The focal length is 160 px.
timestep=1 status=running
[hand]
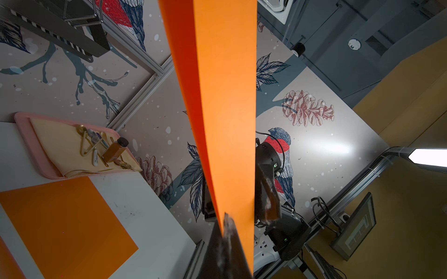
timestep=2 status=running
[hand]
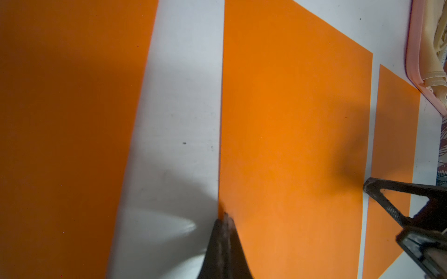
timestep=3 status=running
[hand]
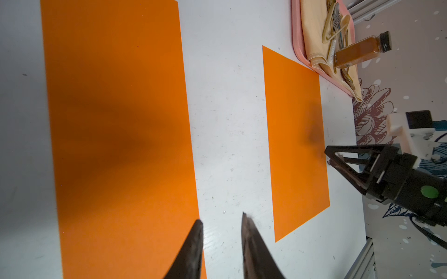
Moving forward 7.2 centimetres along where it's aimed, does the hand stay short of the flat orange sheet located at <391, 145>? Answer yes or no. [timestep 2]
yes
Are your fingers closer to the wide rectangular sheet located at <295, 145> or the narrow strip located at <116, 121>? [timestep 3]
The narrow strip, it's closer.
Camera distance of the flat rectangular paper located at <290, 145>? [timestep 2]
The depth is 12.4 centimetres.
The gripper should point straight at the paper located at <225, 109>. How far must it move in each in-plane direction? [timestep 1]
Jog 0.1 centimetres right and 6.5 centimetres up.
